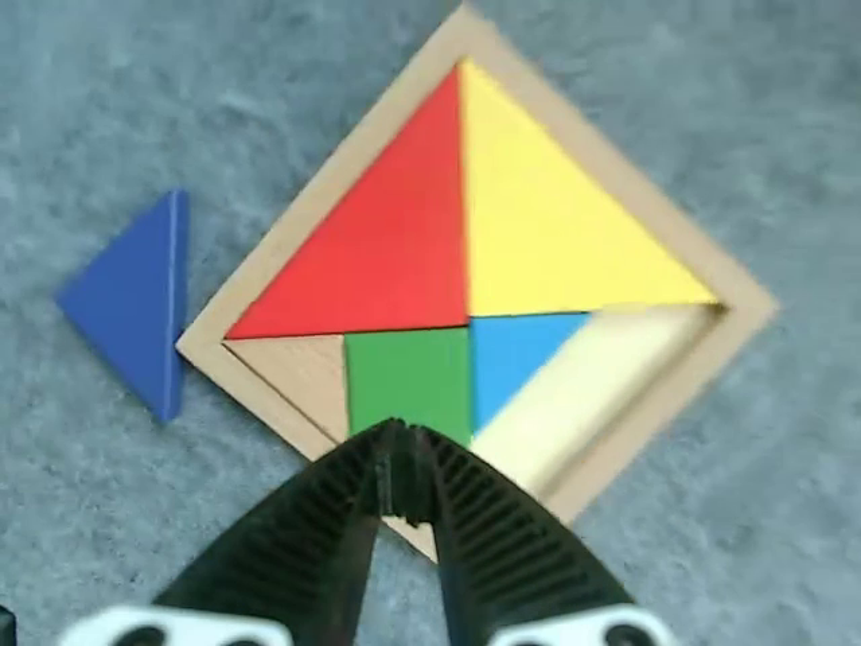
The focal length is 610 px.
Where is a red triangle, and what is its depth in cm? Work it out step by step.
Pixel: (385, 249)
Edges: (341, 203), (466, 310)
Size in pixels = √((466 - 341)² + (310 - 203)²) = 165 px
Physical size ≈ 4.5 cm
Depth = focal length × physical size / size in pixels = 610 × 4.5 / 165 = 16.6 cm
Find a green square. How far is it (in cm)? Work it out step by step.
Pixel: (408, 376)
Edges: (347, 391), (469, 387)
Size in pixels = √((469 - 347)² + (391 - 387)²) = 122 px
Physical size ≈ 3.5 cm
Depth = focal length × physical size / size in pixels = 610 × 3.5 / 122 = 17.5 cm
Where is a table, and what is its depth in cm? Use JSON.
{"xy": [755, 80], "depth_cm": 16.9}
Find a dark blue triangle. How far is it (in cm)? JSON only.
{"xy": [128, 303], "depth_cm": 16.9}
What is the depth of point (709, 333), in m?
0.173
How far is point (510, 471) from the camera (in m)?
0.184
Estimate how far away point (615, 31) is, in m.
0.167
